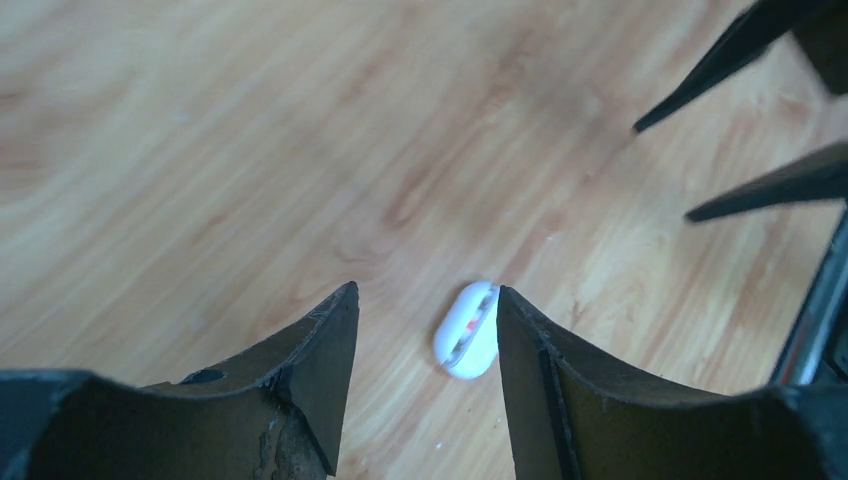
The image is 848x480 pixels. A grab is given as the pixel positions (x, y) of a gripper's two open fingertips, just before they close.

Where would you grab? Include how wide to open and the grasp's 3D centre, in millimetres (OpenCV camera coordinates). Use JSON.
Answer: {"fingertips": [[403, 326], [505, 333]], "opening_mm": 76, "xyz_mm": [17, 60, 300]}

